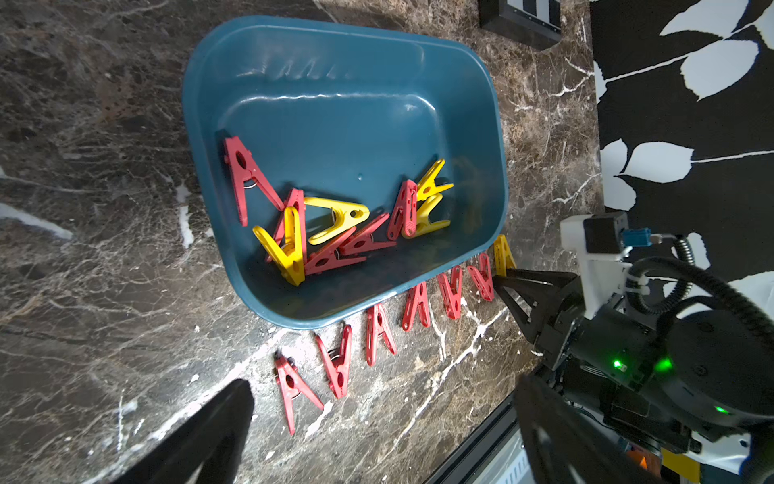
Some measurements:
how much further does the gripper need to advance to be level with the teal storage box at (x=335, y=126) Looks like 18.3 centimetres.
With depth held fixed, what translation aligns the gripper with the teal storage box? Move 3.8 centimetres to the left and 6.0 centimetres up.
How far must the jaws travel forward to reach the level of the yellow clothespin? Approximately 23.8 centimetres.
Sideways adjustment for the yellow clothespin? Close to 15.8 centimetres to the right.
